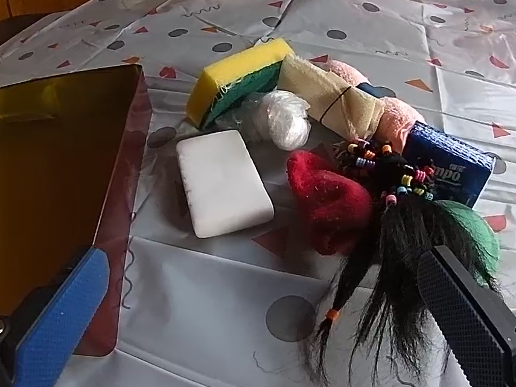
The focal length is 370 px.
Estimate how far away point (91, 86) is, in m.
0.370
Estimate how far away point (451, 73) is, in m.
0.438
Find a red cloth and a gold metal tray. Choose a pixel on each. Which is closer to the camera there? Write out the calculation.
Red cloth: pixel (333, 203), depth: about 23.6 cm
Gold metal tray: pixel (5, 186), depth: about 30.1 cm
Comparison: 23.6 < 30.1
Closer: red cloth
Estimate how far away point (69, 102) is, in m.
0.377
